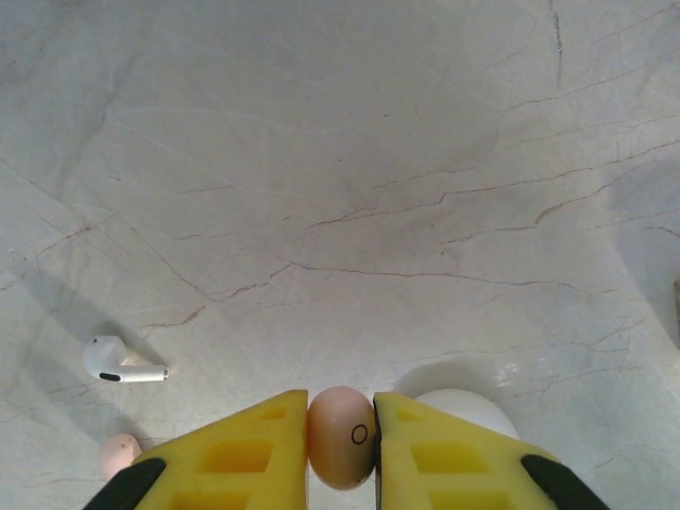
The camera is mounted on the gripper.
How far from the camera would you say the table at (319, 160) is? roughly 153 millimeters
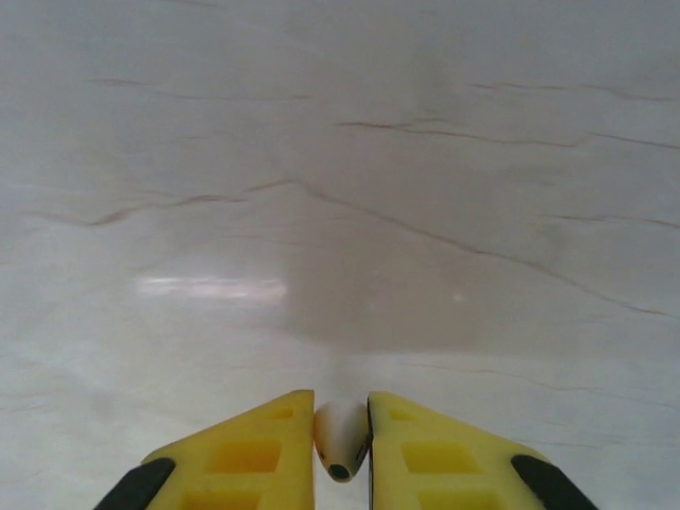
How far from the camera would you say the table at (340, 159) is? roughly 90 millimeters
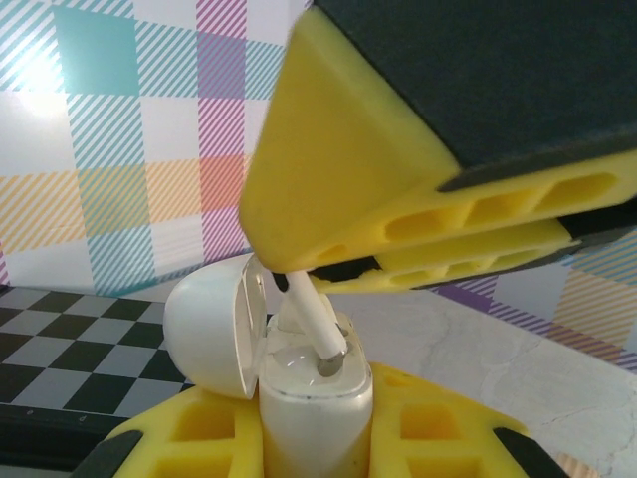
How far from the camera would you say the point at (289, 248) is? roughly 63 millimeters
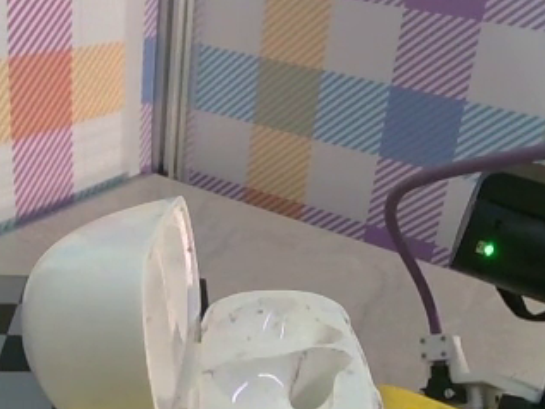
How far from the camera would you say the point at (435, 67) is? roughly 747 millimeters
